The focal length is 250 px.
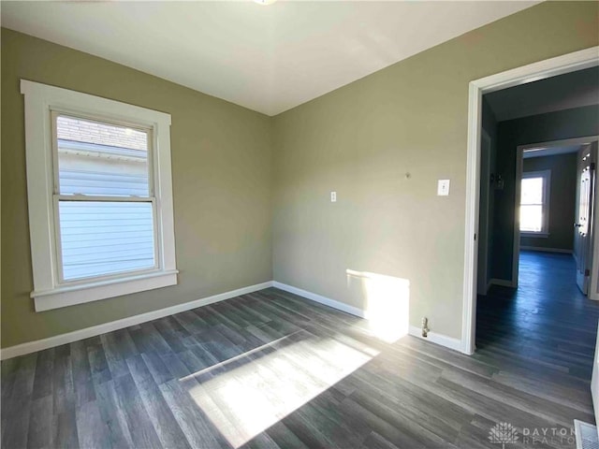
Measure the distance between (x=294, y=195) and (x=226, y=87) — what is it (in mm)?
1584

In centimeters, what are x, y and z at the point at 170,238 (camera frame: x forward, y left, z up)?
(292, 149, -16)

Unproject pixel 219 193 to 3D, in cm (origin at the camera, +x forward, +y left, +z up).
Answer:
(334, 106, 42)

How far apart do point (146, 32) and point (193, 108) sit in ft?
3.31

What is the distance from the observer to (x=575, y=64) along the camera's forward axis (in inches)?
64.9

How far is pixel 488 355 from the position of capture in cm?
208

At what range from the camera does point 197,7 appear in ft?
5.88

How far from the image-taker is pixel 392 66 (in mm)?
2484

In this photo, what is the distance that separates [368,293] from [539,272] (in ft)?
14.2

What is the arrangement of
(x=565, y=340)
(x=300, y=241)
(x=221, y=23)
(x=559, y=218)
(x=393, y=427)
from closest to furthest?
(x=393, y=427) → (x=221, y=23) → (x=565, y=340) → (x=300, y=241) → (x=559, y=218)

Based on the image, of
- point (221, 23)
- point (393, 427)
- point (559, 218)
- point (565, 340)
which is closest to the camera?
point (393, 427)

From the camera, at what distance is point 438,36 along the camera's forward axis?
2.09 meters

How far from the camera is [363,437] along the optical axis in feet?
4.45

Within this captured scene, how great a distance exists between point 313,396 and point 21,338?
2493 mm

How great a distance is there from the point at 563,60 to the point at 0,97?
13.5 feet

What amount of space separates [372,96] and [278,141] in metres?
1.60

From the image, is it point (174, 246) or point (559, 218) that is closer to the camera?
point (174, 246)

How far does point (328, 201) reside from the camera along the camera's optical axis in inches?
126

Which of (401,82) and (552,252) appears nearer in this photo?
(401,82)

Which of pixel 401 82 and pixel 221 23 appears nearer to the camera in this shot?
pixel 221 23

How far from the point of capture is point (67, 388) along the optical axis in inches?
68.8

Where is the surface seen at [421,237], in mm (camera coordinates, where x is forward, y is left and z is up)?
(2367, -1149, -119)

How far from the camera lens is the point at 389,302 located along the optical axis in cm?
263
